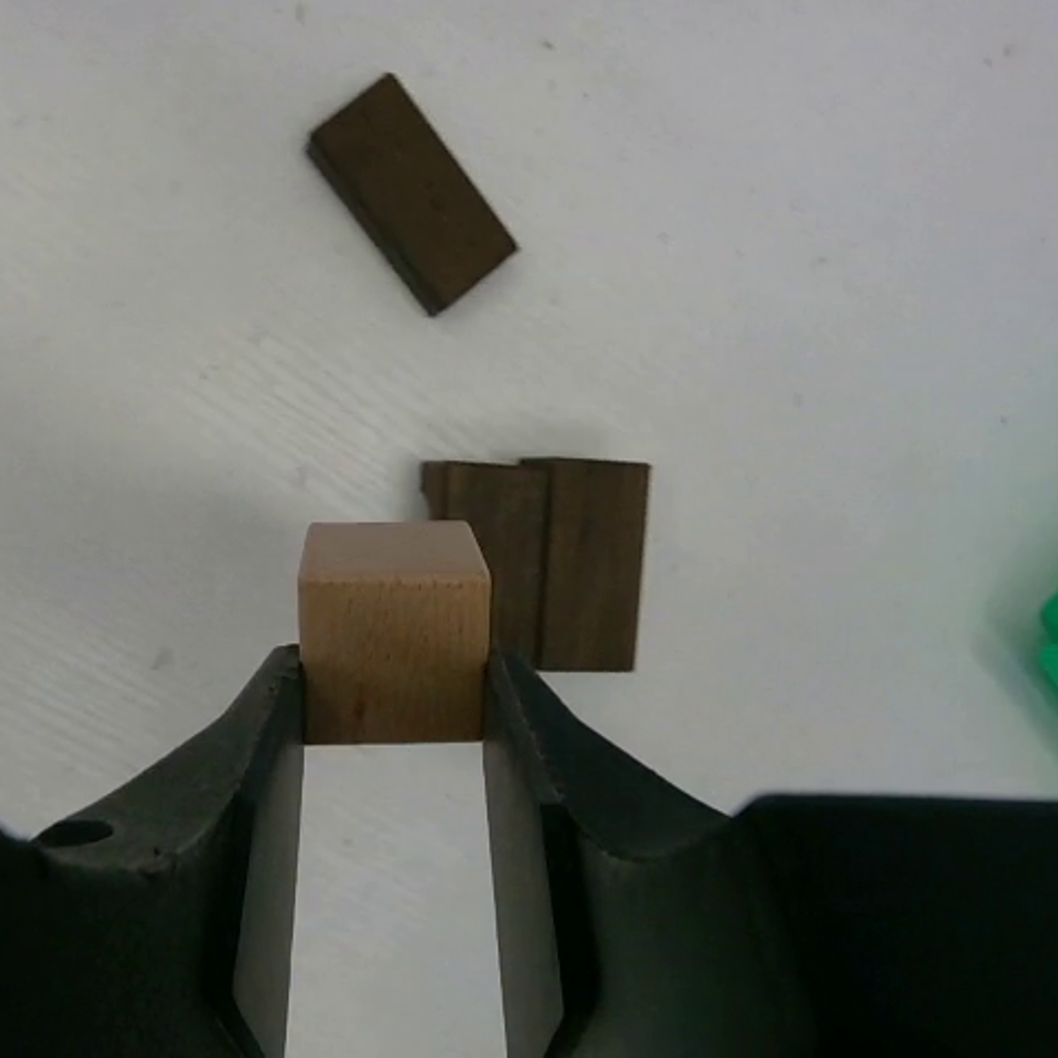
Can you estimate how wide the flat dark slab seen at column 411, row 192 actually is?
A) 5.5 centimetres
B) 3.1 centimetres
B
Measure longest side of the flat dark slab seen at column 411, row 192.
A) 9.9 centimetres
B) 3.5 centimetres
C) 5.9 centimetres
C
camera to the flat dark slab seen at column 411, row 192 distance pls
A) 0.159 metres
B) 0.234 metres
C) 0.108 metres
B
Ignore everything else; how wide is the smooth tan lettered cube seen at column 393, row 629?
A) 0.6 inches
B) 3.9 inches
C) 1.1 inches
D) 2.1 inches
C
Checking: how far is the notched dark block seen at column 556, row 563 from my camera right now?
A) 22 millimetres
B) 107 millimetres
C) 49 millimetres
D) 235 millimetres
D
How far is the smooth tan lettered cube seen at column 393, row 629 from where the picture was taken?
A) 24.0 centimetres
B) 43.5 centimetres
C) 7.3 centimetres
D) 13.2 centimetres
D
